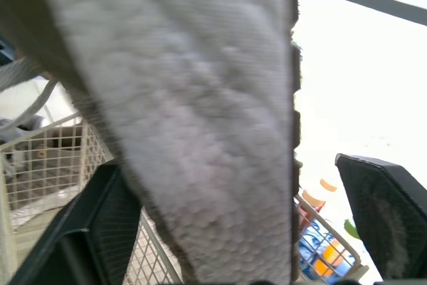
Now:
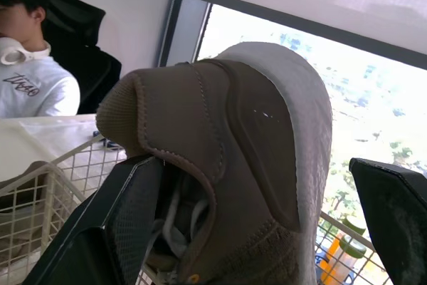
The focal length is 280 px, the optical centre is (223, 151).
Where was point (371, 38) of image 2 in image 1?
out of view
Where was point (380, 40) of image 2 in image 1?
out of view
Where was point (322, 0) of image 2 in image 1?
out of view
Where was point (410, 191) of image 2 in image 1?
on the gripper
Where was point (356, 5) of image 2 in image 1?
out of view
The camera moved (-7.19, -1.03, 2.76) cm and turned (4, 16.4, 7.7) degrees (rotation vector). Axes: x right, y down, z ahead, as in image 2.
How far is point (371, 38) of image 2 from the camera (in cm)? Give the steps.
Same point in image 1: out of view, so can't triangulate
Depth ≈ 72.4 cm
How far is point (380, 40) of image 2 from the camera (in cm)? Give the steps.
Same point in image 1: out of view, so can't triangulate
Depth ≈ 71.9 cm
